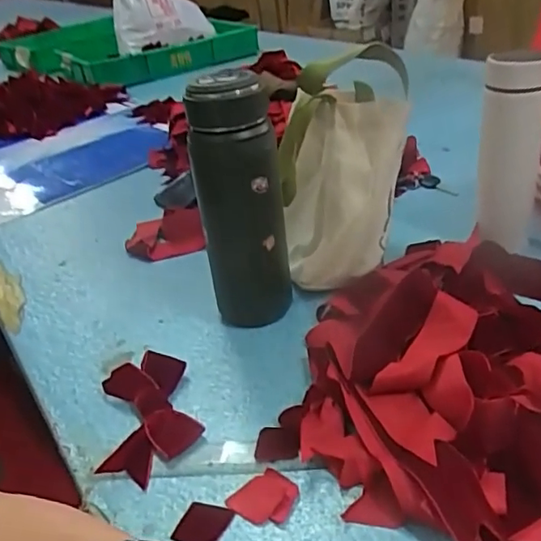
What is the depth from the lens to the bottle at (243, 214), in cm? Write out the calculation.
Edge pixels: (218, 70), (261, 326)
True span parallel to the image plane ≈ 25.8 cm
Span in pixels = sqrt((261 - 218)^2 + (326 - 70)^2) = 260 px
Focal length ≈ 560 px
Distance from the camera = focal length * true span / span in pixels = 560 * 25.8 / 260 = 55.6 cm
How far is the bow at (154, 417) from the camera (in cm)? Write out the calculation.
Edge pixels: (146, 351), (146, 487)
True span parallel to the image plane ≈ 11.9 cm
Span in pixels = 487 - 351 = 136 px
Distance from the camera = focal length * true span / span in pixels = 560 * 11.9 / 136 = 49.0 cm
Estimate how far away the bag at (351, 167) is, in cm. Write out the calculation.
Edge pixels: (361, 45), (315, 291)
True span parallel to the image plane ≈ 28.5 cm
Span in pixels = sqrt((361 - 315)^2 + (291 - 45)^2) = 250 px
Distance from the camera = focal length * true span / span in pixels = 560 * 28.5 / 250 = 63.8 cm
